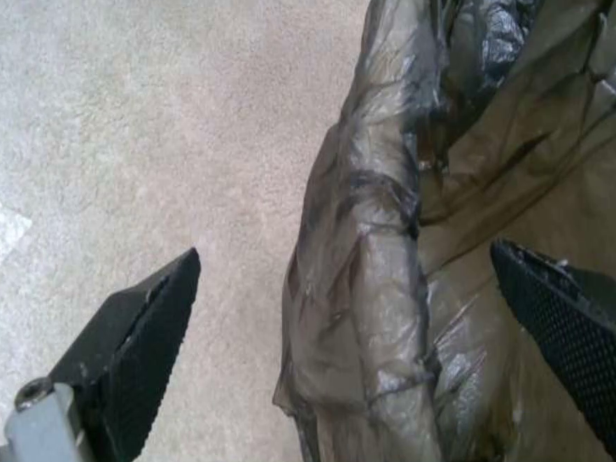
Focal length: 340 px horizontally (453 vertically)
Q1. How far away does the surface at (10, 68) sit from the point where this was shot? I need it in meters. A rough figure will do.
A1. Approximately 0.33 meters.

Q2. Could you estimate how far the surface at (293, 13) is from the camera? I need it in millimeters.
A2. Roughly 414 millimeters from the viewpoint.

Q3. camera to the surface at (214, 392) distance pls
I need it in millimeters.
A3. It's roughly 300 millimeters from the lens.

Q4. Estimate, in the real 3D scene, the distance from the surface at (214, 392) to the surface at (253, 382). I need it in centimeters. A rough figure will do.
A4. 3 centimeters

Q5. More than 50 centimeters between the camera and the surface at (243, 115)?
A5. no

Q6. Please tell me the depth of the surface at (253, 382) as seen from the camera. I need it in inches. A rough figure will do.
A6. Roughly 12 inches from the viewpoint.

